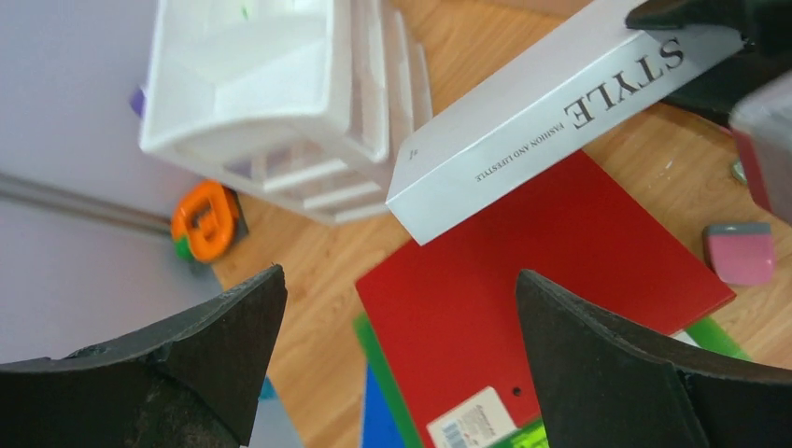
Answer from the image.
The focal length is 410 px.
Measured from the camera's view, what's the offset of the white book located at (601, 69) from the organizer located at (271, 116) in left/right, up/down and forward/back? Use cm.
20.6 right, then 1.1 up, then 5.7 back
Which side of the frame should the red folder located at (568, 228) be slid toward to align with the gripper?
left
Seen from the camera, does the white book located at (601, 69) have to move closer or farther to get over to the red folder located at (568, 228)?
farther
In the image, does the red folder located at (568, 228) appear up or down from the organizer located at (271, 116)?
down
